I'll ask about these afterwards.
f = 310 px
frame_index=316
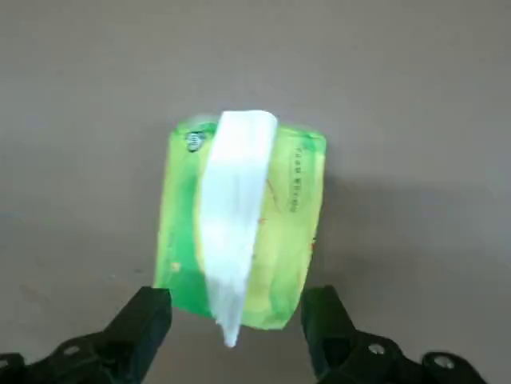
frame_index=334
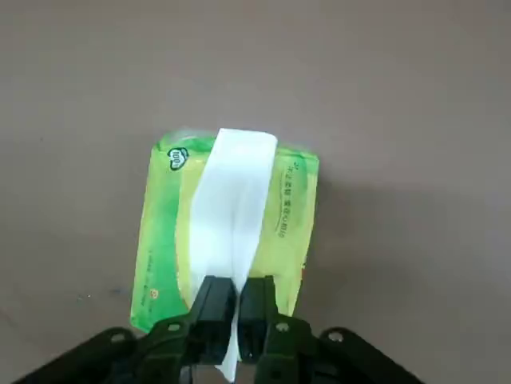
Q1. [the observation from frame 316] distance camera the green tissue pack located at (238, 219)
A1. 17.8 centimetres

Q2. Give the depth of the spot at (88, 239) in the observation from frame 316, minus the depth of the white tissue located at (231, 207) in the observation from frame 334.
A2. 10.4 centimetres

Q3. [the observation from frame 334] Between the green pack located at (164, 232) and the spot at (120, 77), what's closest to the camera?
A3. the green pack located at (164, 232)

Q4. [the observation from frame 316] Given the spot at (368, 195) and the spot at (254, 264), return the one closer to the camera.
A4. the spot at (254, 264)

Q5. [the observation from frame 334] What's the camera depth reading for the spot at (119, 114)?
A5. 23.9 centimetres

